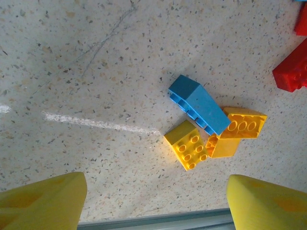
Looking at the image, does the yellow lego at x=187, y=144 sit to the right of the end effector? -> Yes
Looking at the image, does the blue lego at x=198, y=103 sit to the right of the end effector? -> Yes
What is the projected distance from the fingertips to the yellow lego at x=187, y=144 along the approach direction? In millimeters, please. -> 92
